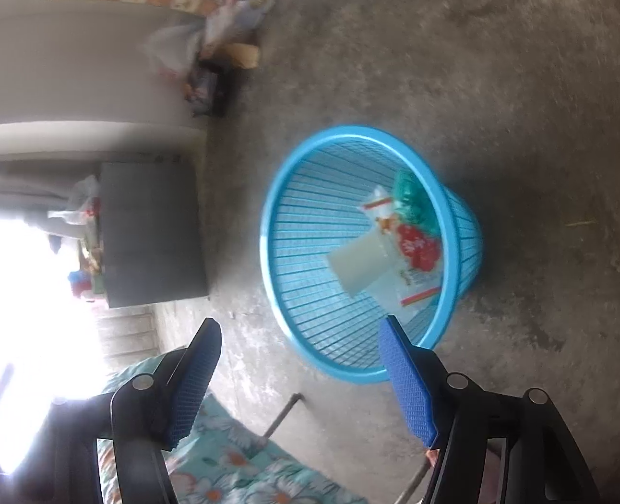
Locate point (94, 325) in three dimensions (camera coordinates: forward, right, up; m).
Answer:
(1.740, -1.613, -0.554)

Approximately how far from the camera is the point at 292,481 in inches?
8.50

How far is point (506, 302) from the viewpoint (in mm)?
345

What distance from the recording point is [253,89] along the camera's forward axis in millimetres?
759

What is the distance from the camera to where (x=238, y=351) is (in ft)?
2.969

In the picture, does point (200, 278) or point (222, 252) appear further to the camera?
point (200, 278)

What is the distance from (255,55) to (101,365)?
2267 millimetres

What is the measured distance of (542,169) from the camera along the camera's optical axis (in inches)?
11.29

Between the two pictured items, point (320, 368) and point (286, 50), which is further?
point (286, 50)

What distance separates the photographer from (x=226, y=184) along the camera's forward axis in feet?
2.950

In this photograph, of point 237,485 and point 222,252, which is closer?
point 237,485

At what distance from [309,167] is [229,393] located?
3.190ft

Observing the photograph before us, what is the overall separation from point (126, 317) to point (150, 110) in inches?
66.29

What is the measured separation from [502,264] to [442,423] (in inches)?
14.53

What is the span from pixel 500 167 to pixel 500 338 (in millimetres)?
239

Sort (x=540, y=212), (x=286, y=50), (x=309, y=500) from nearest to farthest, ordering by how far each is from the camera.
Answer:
1. (x=309, y=500)
2. (x=540, y=212)
3. (x=286, y=50)

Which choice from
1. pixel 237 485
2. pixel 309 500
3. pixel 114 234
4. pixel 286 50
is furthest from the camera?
pixel 114 234

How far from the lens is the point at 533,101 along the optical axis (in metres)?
0.275

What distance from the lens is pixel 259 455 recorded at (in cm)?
27.4

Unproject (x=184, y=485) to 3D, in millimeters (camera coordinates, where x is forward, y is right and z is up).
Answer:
(214, -127, -243)

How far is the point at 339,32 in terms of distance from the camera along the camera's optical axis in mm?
508

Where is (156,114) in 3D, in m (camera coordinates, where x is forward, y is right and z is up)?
(0.885, -0.555, 0.500)

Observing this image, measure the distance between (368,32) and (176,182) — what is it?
2.907 ft
